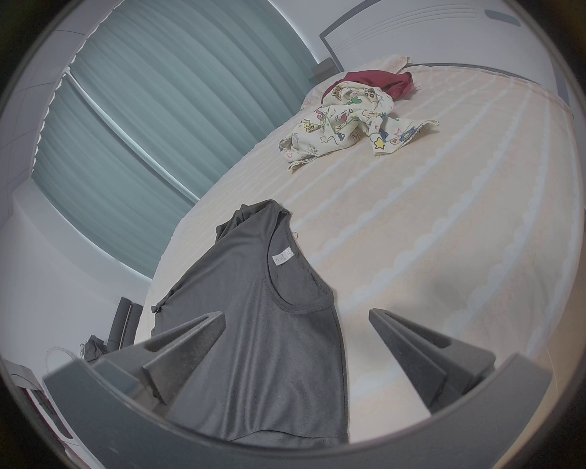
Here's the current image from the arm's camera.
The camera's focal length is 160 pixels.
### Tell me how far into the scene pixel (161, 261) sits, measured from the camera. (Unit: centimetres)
91.4

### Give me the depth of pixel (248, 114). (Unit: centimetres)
117.9

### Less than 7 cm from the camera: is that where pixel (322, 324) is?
no

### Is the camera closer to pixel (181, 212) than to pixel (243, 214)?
no

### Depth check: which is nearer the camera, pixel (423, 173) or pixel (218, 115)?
pixel (423, 173)

